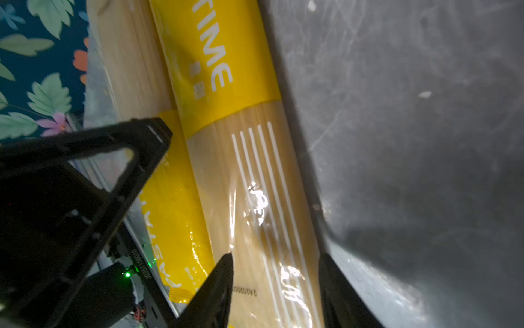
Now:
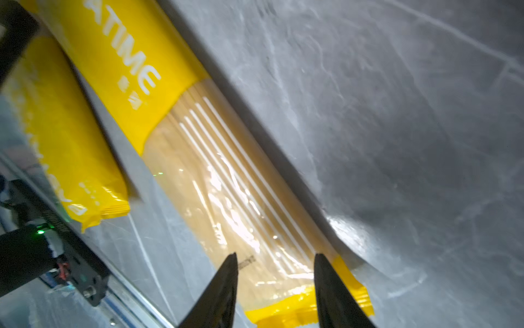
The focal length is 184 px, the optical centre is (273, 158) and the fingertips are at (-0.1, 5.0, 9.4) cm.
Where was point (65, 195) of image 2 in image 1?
[166, 269]
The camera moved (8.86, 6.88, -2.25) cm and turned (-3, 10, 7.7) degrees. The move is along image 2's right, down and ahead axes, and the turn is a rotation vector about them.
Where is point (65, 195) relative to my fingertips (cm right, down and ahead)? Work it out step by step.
In image 1: (166, 269)
Lens distortion: small
Without the rotation = (166, 269) rotated by (3, -10, -7.7) degrees = (140, 285)
Parallax in y = 285 − 195 = 90 px
Pixels from centre = 285 − 158 = 127 px
Depth = (focal length × move down − pixels from centre × move ahead) ÷ parallax = (184 × 6.88 − 127 × (-2.25)) ÷ 90 = (1265.92 − (-285.75)) ÷ 90 = 1551.67 ÷ 90 = 17.2 cm
Right of the camera ≈ -19.6 cm
Down from the camera ≈ 3.3 cm
From the fingertips = (right, down, depth) − fingertips = (-19.6, 3.3, 17.2) − (-0.1, 5.0, 9.4) = (-19.5, -1.7, 7.8) cm
Between the fingers? no
